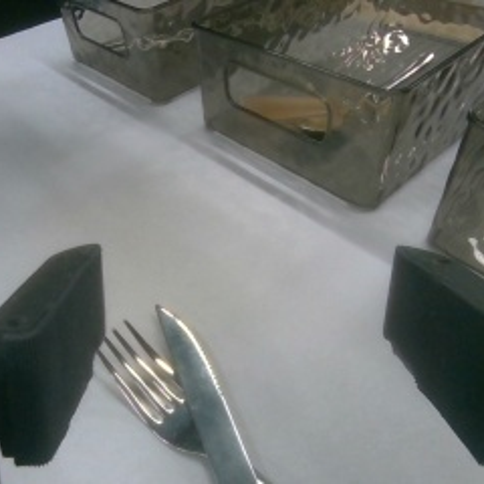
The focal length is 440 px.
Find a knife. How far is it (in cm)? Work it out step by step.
Position in the image: (194, 372)
Edge pixels: (186, 404), (221, 389)
Span in pixels = √((221 − 186)² + (404 − 389)²) = 38 px
Physical span ≈ 1.6 cm
Depth = focal length × physical span ÷ span in pixels = 440 × 1.6 ÷ 38 = 18.5 cm
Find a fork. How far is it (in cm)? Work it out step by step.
Position in the image: (154, 394)
Edge pixels: (134, 409), (176, 381)
Span in pixels = √((176 − 134)² + (409 − 381)²) = 50 px
Physical span ≈ 2.1 cm
Depth = focal length × physical span ÷ span in pixels = 440 × 2.1 ÷ 50 = 18.5 cm
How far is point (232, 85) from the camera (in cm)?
29.0
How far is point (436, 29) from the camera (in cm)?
41.4
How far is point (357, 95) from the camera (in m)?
0.22
